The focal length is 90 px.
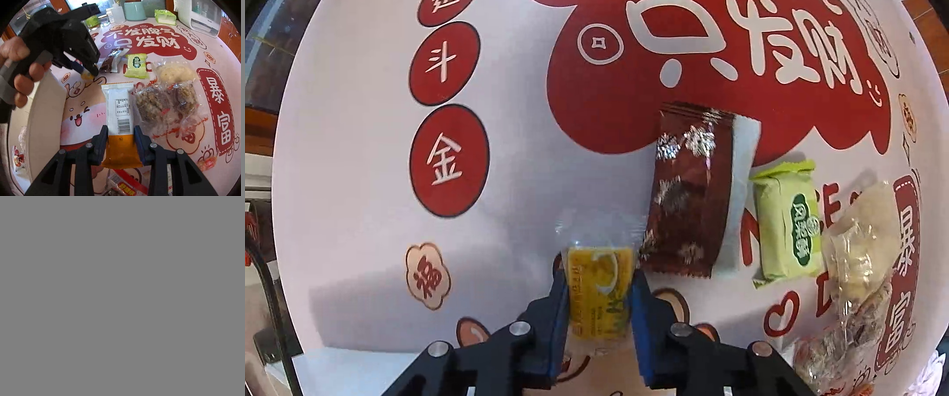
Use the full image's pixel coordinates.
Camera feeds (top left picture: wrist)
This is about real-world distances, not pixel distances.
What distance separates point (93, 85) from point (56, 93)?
3.31 inches

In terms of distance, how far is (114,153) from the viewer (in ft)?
0.325

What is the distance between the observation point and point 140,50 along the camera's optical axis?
21.1 cm

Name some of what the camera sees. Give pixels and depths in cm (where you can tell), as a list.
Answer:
- white bin (45, 108): 12.4 cm
- white appliance (203, 18)
- yellow packet (86, 76): 18.8 cm
- long white-and-orange snack bar (118, 111): 11.7 cm
- pale pastry (173, 72): 13.4 cm

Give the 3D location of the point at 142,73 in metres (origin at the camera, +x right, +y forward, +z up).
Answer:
(0.040, 0.163, 0.058)

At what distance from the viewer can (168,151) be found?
2.68 inches

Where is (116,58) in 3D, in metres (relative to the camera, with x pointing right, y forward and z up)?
(-0.010, 0.182, 0.097)

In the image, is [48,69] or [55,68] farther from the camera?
[55,68]

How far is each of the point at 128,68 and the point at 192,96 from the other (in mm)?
124

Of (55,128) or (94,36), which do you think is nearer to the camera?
(55,128)

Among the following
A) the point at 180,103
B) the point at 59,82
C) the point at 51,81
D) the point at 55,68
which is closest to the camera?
the point at 180,103

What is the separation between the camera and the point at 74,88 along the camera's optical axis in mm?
204

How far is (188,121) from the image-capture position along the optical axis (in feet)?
0.399

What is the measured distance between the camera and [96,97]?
0.178 meters

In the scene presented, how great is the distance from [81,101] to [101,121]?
0.216ft

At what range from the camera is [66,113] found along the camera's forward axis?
18.1 centimetres

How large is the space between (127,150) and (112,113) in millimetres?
50

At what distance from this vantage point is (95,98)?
7.01 inches
